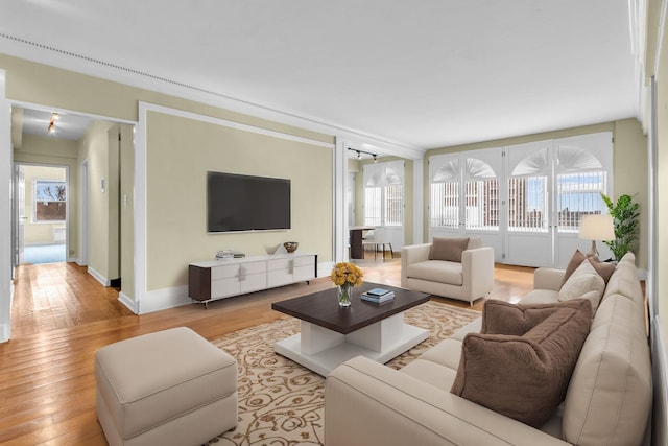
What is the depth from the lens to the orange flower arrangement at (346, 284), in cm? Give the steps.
Edge pixels: (346, 262), (346, 307)
Actual size across the view ≈ 35.3 cm
Size in pixels = 307 - 262 = 45 px
Focal length ≈ 340 px
Depth = focal length · actual size / size in pixels = 340 · 35.3 / 45 = 266.7 cm
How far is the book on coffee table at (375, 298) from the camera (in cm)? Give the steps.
Edge pixels: (360, 298), (394, 297)
Actual size across the view ≈ 28.2 cm
Size in pixels = √((394 - 360)² + (298 - 297)²) = 34 px
Depth = focal length · actual size / size in pixels = 340 · 28.2 / 34 = 282.0 cm
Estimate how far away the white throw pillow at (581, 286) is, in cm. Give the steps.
Edge pixels: (586, 259), (570, 300)
Actual size across the view ≈ 25.5 cm
Size in pixels = √((586 - 570)² + (300 - 259)²) = 44 px
Depth = focal length · actual size / size in pixels = 340 · 25.5 / 44 = 197.0 cm
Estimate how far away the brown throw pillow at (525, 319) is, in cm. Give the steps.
Edge pixels: (485, 301), (569, 306)
Actual size across the view ≈ 34.5 cm
Size in pixels = √((569 - 485)² + (306 - 301)²) = 84 px
Depth = focal length · actual size / size in pixels = 340 · 34.5 / 84 = 139.6 cm
